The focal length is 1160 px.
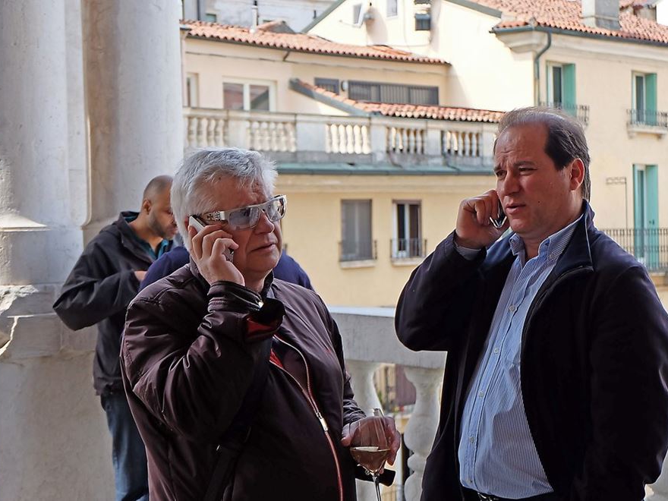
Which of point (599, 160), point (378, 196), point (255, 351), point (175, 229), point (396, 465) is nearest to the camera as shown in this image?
point (255, 351)

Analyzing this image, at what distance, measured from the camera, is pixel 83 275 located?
375 cm

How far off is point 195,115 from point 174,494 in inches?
639

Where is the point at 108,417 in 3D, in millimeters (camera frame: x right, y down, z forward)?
(-731, 542, 3769)

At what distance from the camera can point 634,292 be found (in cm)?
210

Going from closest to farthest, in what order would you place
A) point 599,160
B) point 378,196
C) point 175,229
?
point 175,229, point 378,196, point 599,160

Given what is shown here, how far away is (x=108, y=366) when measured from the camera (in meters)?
3.70

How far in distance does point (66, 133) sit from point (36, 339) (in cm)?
75

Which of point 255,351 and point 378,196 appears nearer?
point 255,351

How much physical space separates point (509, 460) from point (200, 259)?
2.31ft

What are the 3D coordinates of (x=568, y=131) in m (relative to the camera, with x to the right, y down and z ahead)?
(0.47, -0.24, 2.28)

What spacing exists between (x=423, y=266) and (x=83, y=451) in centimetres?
215

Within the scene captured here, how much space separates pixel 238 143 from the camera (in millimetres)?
18824

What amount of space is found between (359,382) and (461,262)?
1.38m

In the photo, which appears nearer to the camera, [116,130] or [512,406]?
[512,406]

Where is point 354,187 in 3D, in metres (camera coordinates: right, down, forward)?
(0.36, -1.15, 20.98)

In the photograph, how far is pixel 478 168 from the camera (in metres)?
22.0

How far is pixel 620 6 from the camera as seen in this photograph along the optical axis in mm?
31165

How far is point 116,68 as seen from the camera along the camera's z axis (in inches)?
167

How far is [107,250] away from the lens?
12.5 feet

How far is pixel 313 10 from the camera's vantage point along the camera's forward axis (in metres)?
33.6

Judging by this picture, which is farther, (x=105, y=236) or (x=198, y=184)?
(x=105, y=236)

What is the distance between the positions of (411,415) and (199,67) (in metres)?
18.7
